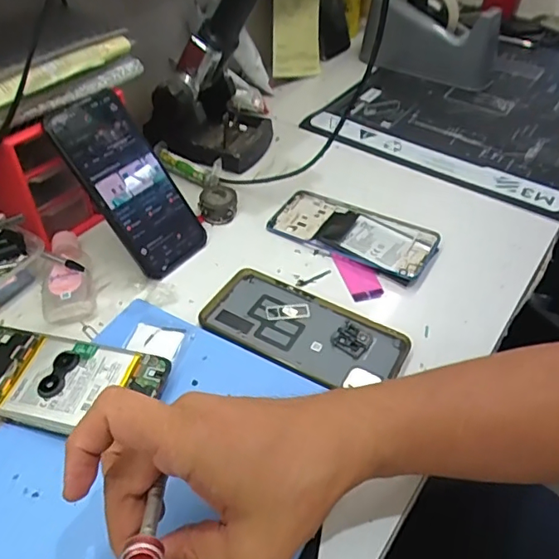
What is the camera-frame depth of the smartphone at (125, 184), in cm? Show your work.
Opposite edges: (73, 103), (181, 264)
Real size across the line of sight ≈ 18.0 cm
Size in pixels = sqrt((181 - 73)^2 + (264 - 103)^2) = 194 px
Focal length ≈ 520 px
Distance = focal length * real size / size in pixels = 520 * 18.0 / 194 = 48.2 cm
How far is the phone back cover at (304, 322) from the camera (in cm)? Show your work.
Opposite edges: (216, 295), (397, 375)
Real size across the line of sight ≈ 16.7 cm
Size in pixels = sqrt((397 - 216)^2 + (375 - 295)^2) = 198 px
Distance = focal length * real size / size in pixels = 520 * 16.7 / 198 = 43.9 cm
